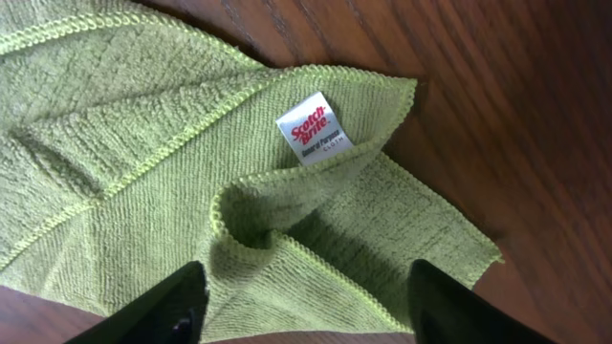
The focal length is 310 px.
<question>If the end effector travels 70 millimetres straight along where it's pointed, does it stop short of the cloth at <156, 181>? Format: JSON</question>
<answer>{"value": false}</answer>
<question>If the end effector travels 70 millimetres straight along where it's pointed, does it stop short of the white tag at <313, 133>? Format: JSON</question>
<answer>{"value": false}</answer>
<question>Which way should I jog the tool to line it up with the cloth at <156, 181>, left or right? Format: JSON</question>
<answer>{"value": "left"}</answer>
